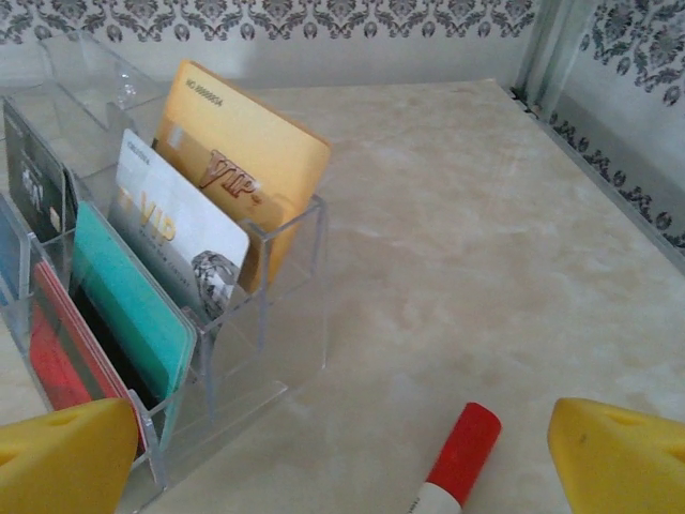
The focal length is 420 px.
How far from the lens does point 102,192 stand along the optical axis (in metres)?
0.175

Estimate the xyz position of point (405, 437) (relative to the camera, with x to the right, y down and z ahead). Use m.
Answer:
(0.026, 0.074, 0.178)

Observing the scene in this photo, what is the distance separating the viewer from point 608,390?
196mm

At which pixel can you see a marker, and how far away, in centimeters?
[460, 455], 15.9 centimeters

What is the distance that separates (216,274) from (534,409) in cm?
15.2

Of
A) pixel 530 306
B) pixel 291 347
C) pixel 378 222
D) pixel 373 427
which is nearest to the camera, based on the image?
pixel 373 427

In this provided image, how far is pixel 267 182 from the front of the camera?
13.6 centimetres

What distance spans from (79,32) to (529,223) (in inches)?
16.15

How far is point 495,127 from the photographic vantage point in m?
0.370

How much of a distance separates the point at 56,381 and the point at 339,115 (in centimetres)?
29.6

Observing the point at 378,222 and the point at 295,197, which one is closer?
the point at 295,197

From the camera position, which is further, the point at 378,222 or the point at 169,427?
the point at 378,222

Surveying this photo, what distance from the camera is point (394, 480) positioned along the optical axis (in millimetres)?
166

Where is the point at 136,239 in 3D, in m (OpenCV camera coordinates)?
(-0.080, -0.009, 0.163)

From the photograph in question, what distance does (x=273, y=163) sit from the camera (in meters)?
0.135

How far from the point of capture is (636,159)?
0.363m

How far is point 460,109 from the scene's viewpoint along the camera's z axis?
0.392 meters

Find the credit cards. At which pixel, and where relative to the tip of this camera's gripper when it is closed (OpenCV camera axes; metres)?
[247, 150], offset (-0.033, -0.073, 0.048)

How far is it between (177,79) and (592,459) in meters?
0.181
